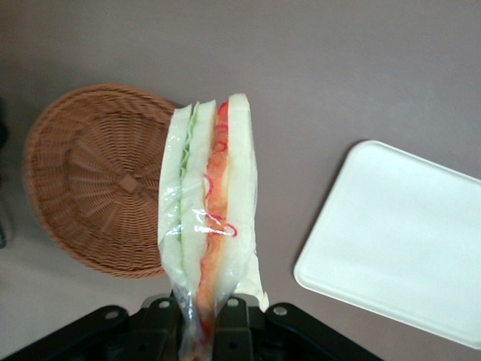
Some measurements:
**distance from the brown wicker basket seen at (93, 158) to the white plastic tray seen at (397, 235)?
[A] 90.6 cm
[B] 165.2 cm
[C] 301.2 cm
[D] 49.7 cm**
[D]

